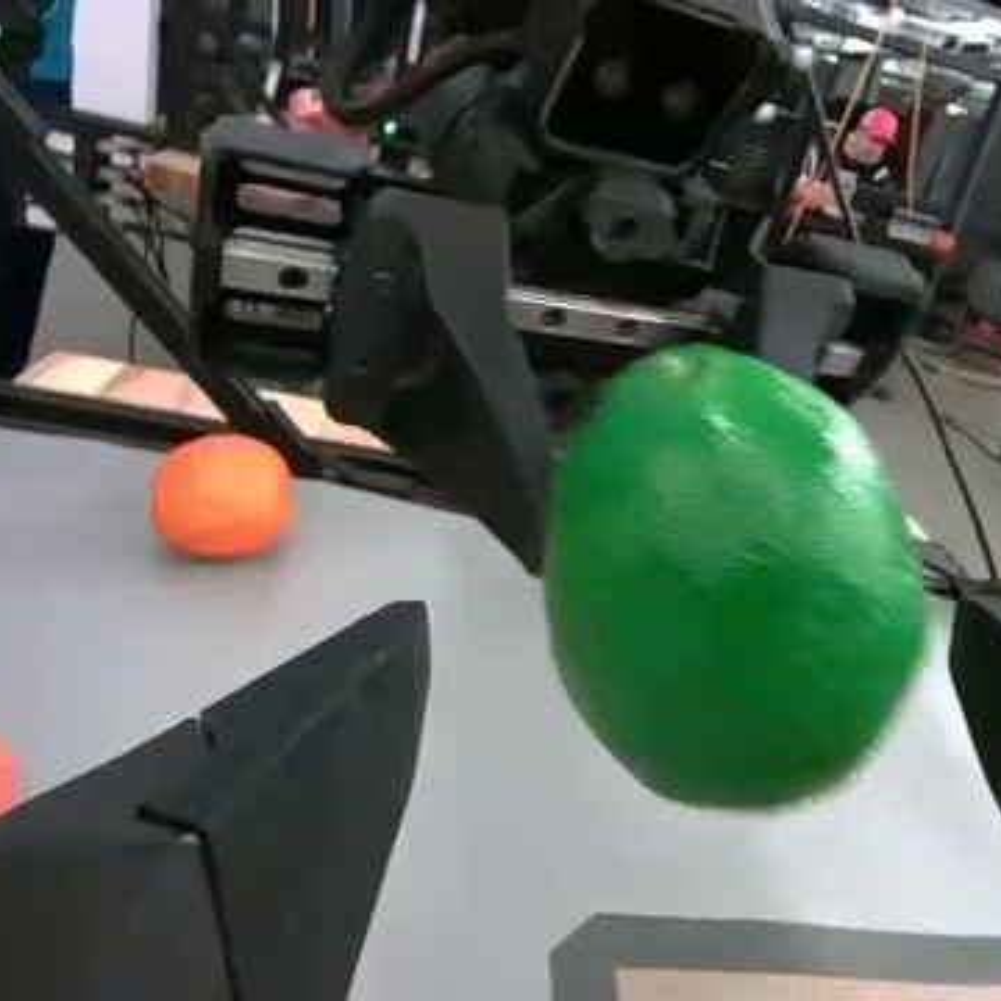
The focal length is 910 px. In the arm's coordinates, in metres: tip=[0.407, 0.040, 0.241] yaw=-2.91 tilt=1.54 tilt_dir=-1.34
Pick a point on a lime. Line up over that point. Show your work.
Lime: pixel (735, 568)
Spot straight below the gripper: (706, 676)
Error right in the image ≈ 0.001 m
Error up in the image ≈ 0.008 m
Image right, in the arm's axes = (cos(yaw), sin(yaw)) = (cos(-2.91), sin(-2.91)) = (-0.973, -0.230)
Image up, in the arm's axes = (-sin(yaw), cos(yaw)) = (0.230, -0.973)
Move = error right · image right + error up · image up = 0.001 · (-0.973, -0.230) + 0.008 · (0.230, -0.973) = (0.001, -0.008) m
Goal = tip + move = (0.407, 0.040) + (0.001, -0.008) = (0.408, 0.032) m
Distance to move = √(0.001² + (-0.008)²) = 0.008 m
Lined up before the move (within 0.02 m)? 0.008 < 0.02, so yes
